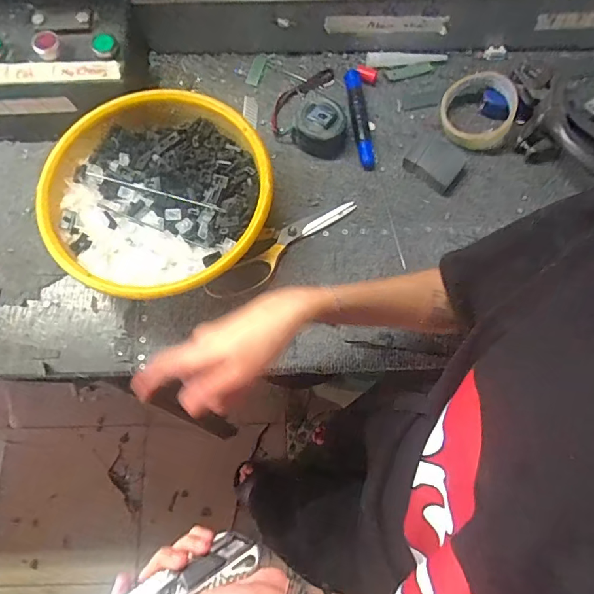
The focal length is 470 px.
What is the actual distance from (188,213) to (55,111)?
8.38 inches

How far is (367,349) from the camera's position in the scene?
0.508 metres

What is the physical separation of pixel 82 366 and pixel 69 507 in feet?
3.543

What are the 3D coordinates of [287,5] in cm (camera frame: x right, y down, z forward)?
(-1.1, -34.9, 56.1)

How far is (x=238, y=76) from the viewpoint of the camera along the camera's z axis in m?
0.612

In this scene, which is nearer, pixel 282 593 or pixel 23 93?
pixel 282 593

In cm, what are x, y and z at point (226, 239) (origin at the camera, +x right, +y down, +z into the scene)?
(-7.2, -5.9, 47.8)

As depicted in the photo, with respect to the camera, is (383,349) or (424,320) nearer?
(424,320)

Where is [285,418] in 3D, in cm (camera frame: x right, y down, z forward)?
(-3.5, 37.0, 142.9)

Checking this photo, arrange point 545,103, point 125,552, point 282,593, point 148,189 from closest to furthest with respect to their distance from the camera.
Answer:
point 282,593 < point 148,189 < point 545,103 < point 125,552

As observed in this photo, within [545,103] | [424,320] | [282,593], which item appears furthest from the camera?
[545,103]

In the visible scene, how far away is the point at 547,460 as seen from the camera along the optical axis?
0.836 feet

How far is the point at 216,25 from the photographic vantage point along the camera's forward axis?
580mm

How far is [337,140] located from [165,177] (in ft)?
0.703

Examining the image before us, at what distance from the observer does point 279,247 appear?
1.758 feet

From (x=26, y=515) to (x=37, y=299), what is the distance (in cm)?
113.2

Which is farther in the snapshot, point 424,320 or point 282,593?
point 424,320

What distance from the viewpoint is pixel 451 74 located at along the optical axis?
61.9 centimetres

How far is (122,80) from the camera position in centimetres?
51.3

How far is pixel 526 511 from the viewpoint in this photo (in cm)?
24.5

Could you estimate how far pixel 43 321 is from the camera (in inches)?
20.29

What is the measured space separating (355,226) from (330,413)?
3.073 ft

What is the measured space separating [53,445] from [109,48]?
1.224 meters
